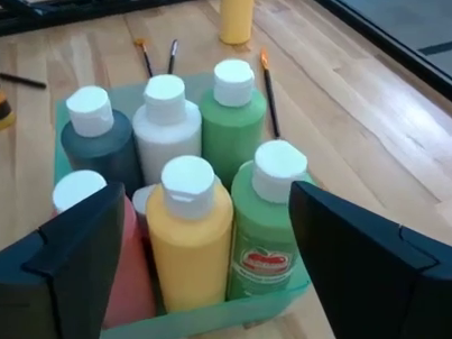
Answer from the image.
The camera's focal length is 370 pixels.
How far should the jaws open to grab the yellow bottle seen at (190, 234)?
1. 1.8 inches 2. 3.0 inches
1

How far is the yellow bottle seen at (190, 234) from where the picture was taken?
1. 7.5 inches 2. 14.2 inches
1

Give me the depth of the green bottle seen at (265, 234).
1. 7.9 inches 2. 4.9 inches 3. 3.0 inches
1

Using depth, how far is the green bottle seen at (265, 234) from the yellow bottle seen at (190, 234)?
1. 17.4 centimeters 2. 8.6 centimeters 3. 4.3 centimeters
3

